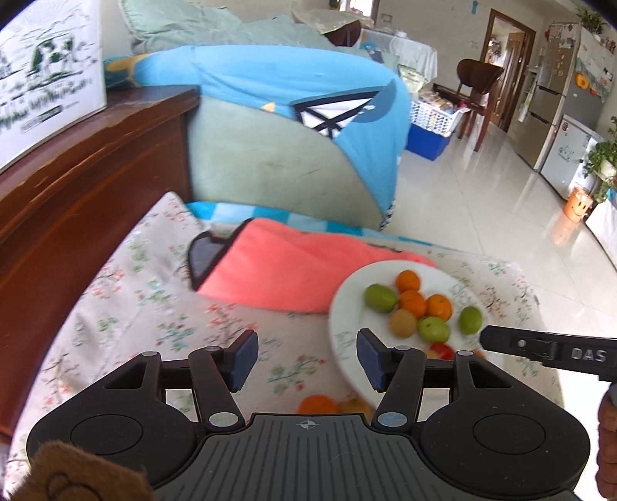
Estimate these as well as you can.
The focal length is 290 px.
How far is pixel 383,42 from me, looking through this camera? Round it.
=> 171 centimeters
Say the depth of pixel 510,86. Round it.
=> 300 centimeters
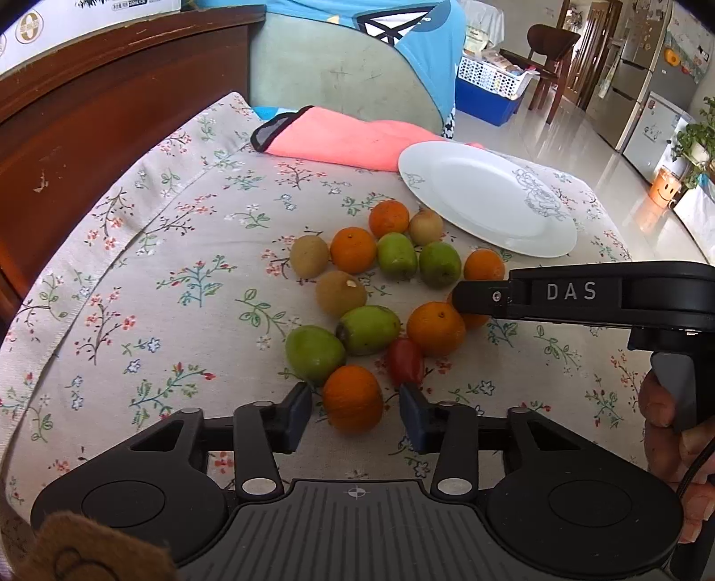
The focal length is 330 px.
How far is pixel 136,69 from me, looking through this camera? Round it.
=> 20 centimeters
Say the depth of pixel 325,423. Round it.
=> 17 centimeters
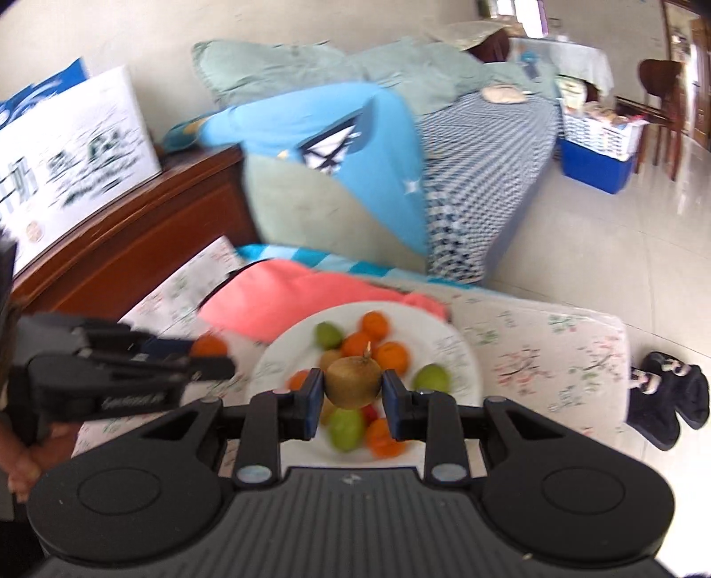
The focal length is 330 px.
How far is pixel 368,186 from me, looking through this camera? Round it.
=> 39 centimeters
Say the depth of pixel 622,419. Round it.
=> 20 centimeters
